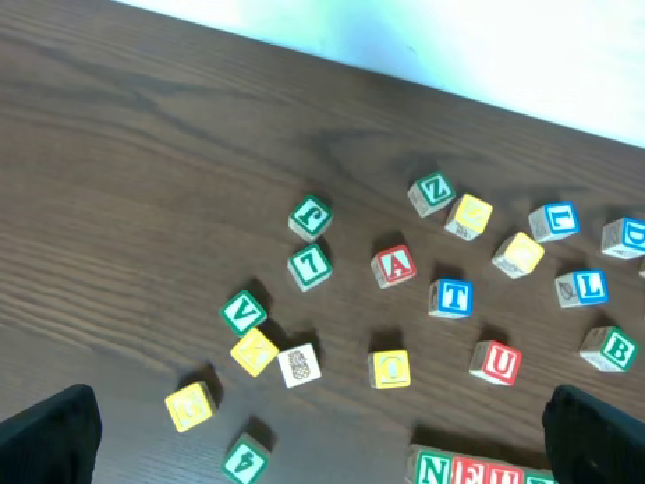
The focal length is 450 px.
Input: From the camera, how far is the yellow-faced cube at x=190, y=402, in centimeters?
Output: 36.8 centimeters, roughly.
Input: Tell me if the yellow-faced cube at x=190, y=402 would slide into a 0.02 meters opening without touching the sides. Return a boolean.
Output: false
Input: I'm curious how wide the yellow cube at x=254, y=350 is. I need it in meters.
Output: Roughly 0.030 meters.
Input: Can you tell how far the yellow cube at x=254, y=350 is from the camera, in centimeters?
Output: I'd say 38.2 centimeters.
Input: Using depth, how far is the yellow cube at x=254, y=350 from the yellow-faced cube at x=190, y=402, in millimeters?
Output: Around 65 millimeters.
